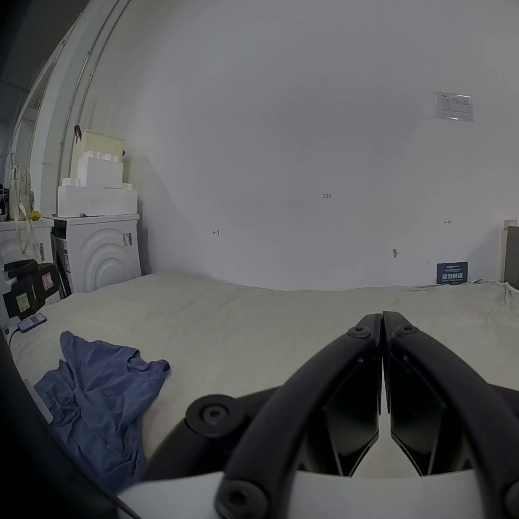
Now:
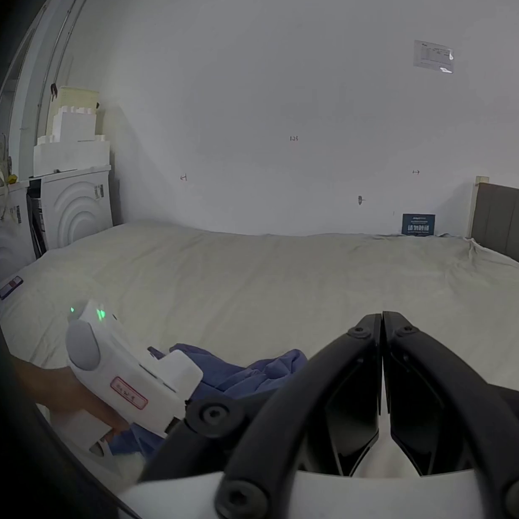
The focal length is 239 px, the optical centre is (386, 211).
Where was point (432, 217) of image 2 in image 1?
[464, 264]
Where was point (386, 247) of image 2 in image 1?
[424, 298]
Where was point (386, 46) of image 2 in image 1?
[408, 101]
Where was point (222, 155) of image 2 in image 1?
[256, 212]
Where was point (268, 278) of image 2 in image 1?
[316, 336]
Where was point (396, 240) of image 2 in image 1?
[433, 290]
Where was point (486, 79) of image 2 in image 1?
[505, 123]
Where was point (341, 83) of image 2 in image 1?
[369, 140]
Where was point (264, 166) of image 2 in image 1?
[299, 223]
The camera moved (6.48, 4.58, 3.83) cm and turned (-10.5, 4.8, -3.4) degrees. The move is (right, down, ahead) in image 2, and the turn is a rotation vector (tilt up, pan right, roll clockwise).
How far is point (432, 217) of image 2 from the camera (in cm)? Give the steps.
Match in image 1: (464, 264)
Lens distortion: small
Without the rotation = (464, 264) rotated by (10.5, -4.8, 3.4) degrees = (439, 222)
Shift in x = 439 − 432 = 7 px, too small to triangulate
Depth ≈ 124.9 cm
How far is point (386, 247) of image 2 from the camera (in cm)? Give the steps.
Match in image 1: (424, 298)
Lens distortion: too large to triangulate
Depth ≈ 99.5 cm
